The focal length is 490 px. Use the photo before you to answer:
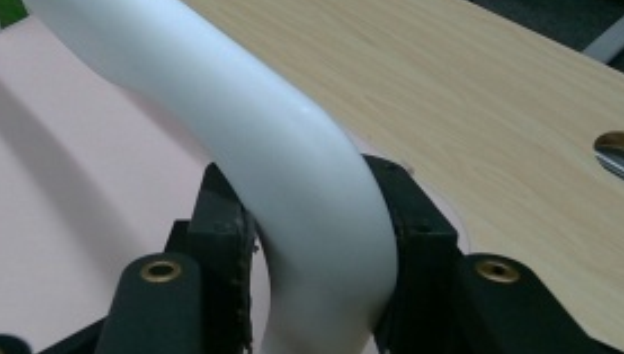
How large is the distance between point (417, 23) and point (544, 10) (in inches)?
51.09

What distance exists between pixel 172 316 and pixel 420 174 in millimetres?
305

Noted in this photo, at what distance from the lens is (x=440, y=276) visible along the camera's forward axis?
3.09 inches

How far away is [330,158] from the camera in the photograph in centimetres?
7.6

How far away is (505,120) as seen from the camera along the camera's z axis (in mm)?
386

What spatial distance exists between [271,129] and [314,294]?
28 mm

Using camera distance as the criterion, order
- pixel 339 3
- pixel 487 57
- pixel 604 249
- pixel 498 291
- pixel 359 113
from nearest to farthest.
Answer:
pixel 498 291 < pixel 604 249 < pixel 359 113 < pixel 487 57 < pixel 339 3

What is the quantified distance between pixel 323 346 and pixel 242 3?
43.3 centimetres

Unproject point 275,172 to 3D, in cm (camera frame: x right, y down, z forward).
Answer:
(-0.6, -0.1, 7.6)

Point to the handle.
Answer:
(210, 98)

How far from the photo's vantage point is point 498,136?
0.38 metres

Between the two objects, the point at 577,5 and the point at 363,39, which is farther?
the point at 577,5

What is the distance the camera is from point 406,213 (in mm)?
83

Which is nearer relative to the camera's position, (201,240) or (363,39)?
(201,240)

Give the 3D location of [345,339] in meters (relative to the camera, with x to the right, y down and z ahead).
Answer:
(0.005, 0.028, 0.086)

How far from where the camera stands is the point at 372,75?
16.14 inches

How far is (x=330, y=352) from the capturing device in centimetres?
8.8

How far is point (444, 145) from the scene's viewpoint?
36.7cm
